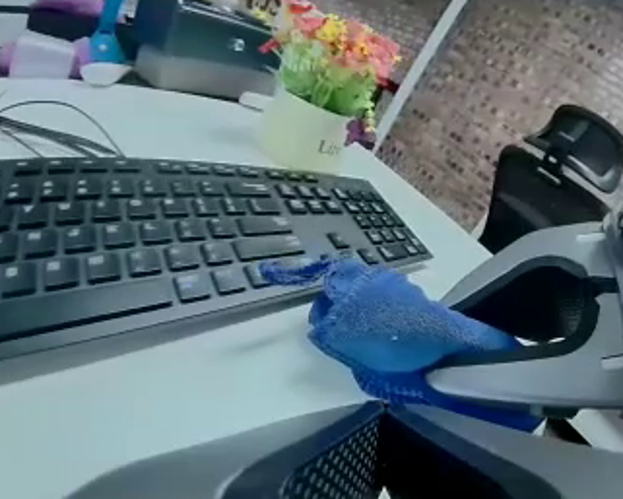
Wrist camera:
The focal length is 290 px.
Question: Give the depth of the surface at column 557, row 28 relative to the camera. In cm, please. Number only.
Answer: 123.3

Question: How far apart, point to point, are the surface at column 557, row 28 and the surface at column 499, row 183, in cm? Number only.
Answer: 152.3

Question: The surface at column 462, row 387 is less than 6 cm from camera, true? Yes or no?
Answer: no

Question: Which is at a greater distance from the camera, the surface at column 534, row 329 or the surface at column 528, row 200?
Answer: surface at column 528, row 200

